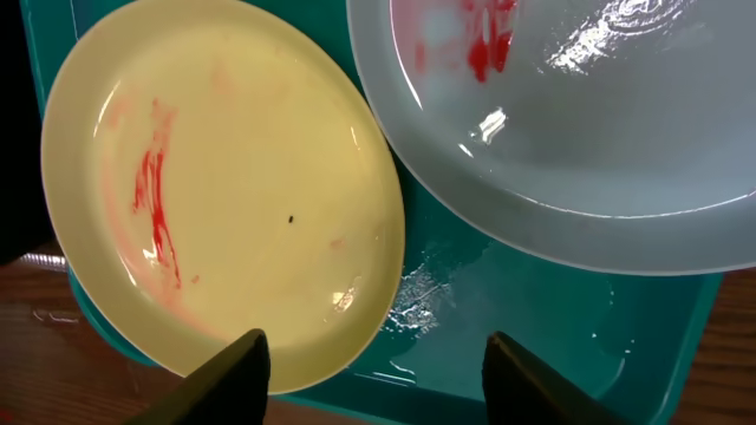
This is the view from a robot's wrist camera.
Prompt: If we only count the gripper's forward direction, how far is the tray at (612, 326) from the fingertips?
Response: Close to 2.2in.

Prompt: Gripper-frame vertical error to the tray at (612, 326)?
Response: The up/down offset of the tray at (612, 326) from the tool axis, in gripper coordinates, is 1.6in down.

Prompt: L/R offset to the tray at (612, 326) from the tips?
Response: 4.0in right to line up with the tray at (612, 326).

